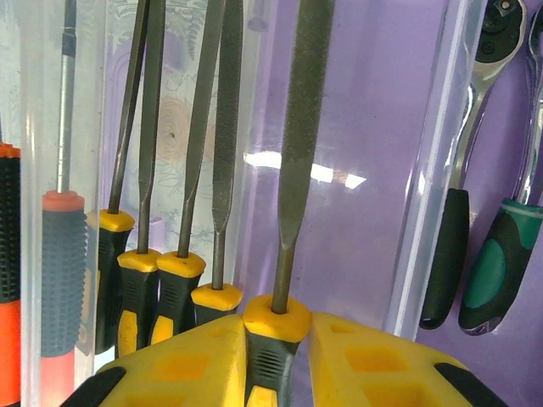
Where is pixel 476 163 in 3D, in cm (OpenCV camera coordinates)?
(9.6, -1.9, 15.6)

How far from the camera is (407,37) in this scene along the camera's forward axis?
0.159 m

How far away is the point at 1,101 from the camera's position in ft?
0.841

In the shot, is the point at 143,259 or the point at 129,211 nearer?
the point at 143,259

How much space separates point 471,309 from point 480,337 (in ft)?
0.097

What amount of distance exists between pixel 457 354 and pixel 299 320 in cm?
13.1

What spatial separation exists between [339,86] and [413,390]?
148 mm

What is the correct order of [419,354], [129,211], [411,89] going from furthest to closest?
[129,211] → [411,89] → [419,354]

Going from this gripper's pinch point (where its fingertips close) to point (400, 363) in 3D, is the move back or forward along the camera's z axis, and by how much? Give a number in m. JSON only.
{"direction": "back", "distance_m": 0.028}

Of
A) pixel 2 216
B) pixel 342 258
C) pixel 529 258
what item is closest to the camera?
pixel 2 216

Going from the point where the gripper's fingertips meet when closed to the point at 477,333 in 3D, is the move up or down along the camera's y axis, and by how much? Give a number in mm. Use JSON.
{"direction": "down", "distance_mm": 25}

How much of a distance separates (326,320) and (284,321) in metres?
0.011

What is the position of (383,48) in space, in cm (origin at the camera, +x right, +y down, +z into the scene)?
(5.4, -7.6, 16.2)

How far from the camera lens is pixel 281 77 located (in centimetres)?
18.2

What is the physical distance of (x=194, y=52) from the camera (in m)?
0.197

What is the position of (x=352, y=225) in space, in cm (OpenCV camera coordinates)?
(4.2, 1.2, 17.9)

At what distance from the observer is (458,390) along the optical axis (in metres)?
0.055

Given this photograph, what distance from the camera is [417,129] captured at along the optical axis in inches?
6.42

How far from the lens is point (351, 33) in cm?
16.4

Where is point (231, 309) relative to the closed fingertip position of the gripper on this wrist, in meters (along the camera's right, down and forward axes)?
(-0.015, -0.001, 0.014)

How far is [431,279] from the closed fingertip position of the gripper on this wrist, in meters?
0.094

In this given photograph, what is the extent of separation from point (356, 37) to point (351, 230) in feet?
0.323

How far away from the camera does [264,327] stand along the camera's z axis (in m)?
0.083

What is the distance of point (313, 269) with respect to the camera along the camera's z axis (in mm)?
190

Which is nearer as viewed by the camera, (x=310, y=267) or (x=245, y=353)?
(x=245, y=353)

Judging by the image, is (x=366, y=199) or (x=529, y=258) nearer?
(x=529, y=258)

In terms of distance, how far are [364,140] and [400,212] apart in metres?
0.041
